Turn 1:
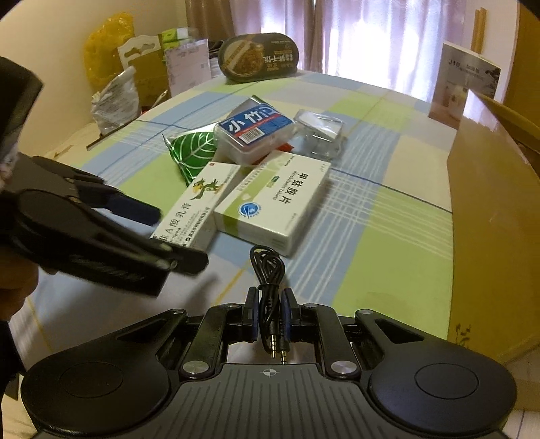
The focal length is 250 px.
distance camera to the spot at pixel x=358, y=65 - 1129 mm.
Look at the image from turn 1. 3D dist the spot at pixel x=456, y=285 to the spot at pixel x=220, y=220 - 217 mm.
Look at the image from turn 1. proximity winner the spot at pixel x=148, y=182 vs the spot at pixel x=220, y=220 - The spot at pixel x=220, y=220.
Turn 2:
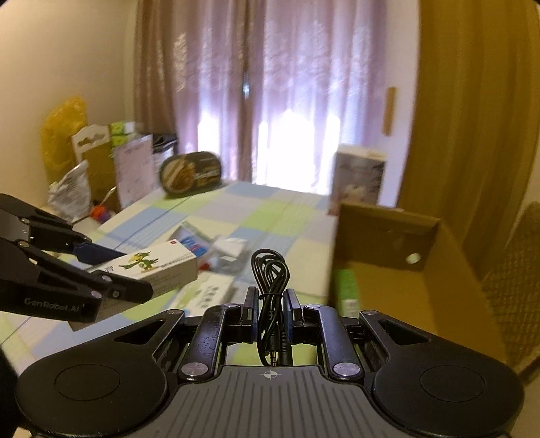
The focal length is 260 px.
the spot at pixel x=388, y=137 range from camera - 1005 mm.
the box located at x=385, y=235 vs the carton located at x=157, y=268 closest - The carton.
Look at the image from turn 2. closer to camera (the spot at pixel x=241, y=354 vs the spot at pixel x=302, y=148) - The spot at pixel x=241, y=354.
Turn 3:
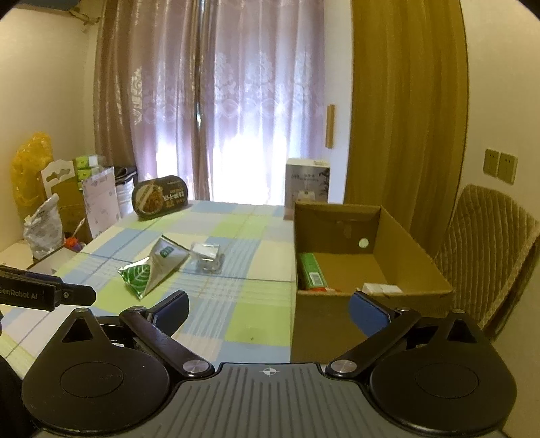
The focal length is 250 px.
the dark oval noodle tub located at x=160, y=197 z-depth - 789 mm.
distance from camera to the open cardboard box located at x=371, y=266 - 551 mm.
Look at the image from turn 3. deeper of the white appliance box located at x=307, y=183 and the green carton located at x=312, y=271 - The white appliance box.
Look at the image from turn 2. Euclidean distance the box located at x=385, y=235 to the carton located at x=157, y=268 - 417 mm.
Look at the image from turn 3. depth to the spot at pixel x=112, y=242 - 625 mm.
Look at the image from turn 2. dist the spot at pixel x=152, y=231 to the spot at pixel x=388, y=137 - 974 mm.
